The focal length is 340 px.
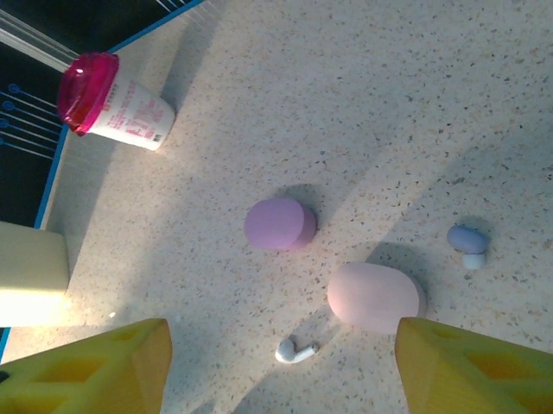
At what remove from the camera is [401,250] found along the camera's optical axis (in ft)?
0.745

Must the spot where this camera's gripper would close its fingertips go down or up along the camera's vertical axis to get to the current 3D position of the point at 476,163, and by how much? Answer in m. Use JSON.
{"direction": "up", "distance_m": 0.064}

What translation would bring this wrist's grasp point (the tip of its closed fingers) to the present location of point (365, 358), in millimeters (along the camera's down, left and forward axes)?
(64, -57, 131)

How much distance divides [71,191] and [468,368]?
2.177 ft

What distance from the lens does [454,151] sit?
222mm

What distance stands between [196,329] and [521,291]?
0.263m

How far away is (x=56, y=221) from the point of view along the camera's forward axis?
597 millimetres

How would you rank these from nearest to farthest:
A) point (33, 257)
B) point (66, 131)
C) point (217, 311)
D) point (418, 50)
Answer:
1. point (418, 50)
2. point (217, 311)
3. point (33, 257)
4. point (66, 131)

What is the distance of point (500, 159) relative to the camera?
0.205m

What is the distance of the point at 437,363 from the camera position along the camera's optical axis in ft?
0.230

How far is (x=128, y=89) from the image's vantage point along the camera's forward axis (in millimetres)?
379

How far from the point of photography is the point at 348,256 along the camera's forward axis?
249 millimetres

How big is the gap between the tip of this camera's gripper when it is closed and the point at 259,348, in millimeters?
199

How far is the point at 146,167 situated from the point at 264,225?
0.257m

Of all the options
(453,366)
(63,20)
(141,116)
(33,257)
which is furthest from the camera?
(63,20)

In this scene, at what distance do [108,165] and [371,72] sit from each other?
0.424m

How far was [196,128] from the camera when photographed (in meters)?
0.407

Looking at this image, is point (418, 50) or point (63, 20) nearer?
point (418, 50)

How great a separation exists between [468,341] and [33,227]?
0.811m

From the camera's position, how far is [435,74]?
24.3cm

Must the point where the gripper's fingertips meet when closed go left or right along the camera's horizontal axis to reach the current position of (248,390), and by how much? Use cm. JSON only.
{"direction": "left", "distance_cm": 2.5}

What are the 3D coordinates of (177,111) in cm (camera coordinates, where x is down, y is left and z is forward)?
(-13.0, 13.1, 44.2)

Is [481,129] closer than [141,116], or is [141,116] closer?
[481,129]

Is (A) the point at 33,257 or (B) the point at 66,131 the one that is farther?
(B) the point at 66,131

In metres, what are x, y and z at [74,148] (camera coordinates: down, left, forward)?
(-0.116, 0.382, 0.631)

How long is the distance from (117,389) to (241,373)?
0.238 metres

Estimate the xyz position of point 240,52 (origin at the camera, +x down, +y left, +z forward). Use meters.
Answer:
(-0.185, 0.043, 0.392)
